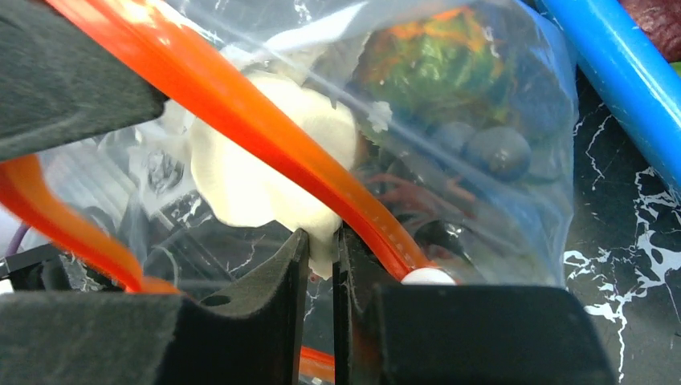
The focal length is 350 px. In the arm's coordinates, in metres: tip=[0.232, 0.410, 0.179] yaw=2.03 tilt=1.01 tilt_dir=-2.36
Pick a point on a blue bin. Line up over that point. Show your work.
Blue bin: pixel (630, 74)
Going straight down, the gripper lands at: (321, 236)
Gap right in the picture ≈ 0.116 m
Gap up in the picture ≈ 0.061 m
Picture right, in the arm's axes = (cos(yaw), sin(yaw)) = (cos(2.03), sin(2.03)) = (-0.443, 0.896)
Picture up, in the arm's axes = (-sin(yaw), cos(yaw)) = (-0.896, -0.443)
Move = gap right × picture right + gap up × picture up = 0.116 × (-0.443, 0.896) + 0.061 × (-0.896, -0.443) = (-0.106, 0.077) m
Target = tip + move = (0.232, 0.410) + (-0.106, 0.077) = (0.126, 0.487) m
Distance to move = √((-0.106)² + 0.077²) = 0.131 m
Already lined up (within 0.02 m)? 0.131 ≥ 0.02, so no
